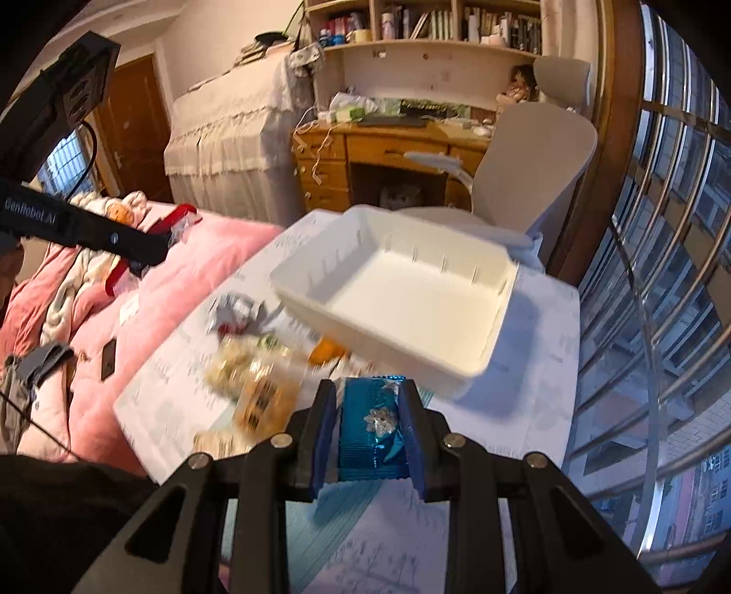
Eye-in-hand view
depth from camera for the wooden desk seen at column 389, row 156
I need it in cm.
107.8 centimeters
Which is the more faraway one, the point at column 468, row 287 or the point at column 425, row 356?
the point at column 468, row 287
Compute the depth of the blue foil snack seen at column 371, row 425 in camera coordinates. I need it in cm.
10.9 centimeters
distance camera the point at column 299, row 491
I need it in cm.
6.5 centimeters
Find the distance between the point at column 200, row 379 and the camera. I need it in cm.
36.8 centimeters
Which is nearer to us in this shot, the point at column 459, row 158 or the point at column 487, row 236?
the point at column 487, row 236
